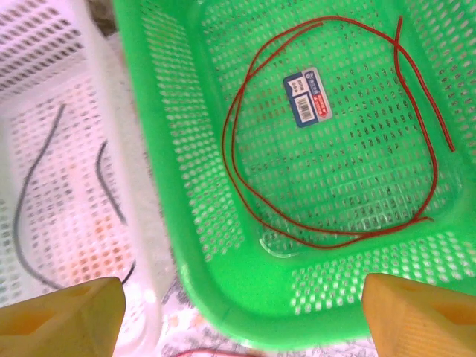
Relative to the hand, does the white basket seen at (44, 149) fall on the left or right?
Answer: Easy: left.
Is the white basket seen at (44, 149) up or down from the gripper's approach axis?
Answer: It's down.
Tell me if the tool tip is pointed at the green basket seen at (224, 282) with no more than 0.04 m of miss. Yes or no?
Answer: No.
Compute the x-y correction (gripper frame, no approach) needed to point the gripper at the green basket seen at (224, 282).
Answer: It's 0.012 m to the left and 0.090 m down.
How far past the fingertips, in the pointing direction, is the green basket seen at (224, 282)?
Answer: Estimated 0.093 m.
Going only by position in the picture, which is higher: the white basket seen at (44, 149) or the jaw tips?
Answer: The white basket seen at (44, 149) is higher in the picture.
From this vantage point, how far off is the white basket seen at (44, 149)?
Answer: Depth: 0.361 m.
